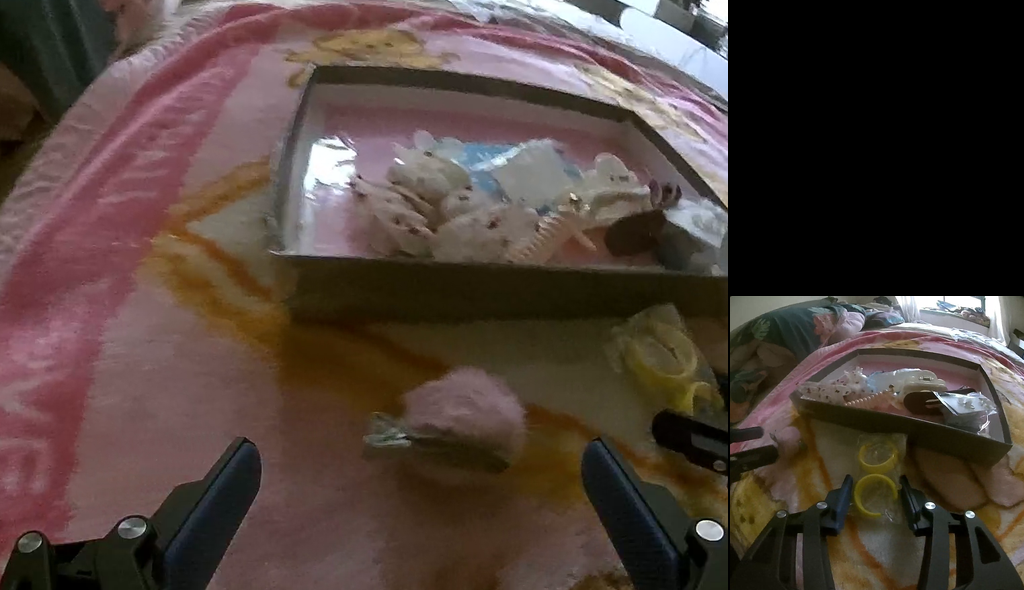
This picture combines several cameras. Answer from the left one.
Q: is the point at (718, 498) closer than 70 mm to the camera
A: no
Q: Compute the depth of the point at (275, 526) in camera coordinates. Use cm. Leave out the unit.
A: 11.8
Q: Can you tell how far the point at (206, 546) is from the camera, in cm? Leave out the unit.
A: 7.5
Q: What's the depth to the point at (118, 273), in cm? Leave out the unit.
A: 19.5
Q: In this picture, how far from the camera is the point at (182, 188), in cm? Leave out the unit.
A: 24.2
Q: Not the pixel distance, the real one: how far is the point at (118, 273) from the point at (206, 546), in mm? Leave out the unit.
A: 168
